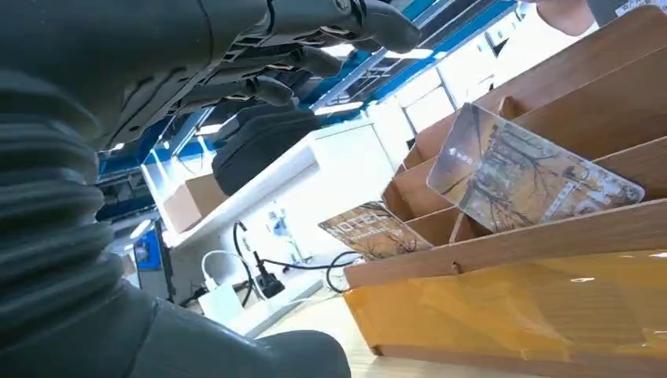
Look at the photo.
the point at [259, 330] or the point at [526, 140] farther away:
The point at [259, 330]
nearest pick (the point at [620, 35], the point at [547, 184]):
The point at [547, 184]
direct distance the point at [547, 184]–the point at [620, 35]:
129 millimeters
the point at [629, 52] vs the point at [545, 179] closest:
The point at [545, 179]
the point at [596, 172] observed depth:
141 millimeters
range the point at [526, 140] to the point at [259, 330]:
375 millimeters
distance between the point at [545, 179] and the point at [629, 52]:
123 millimeters
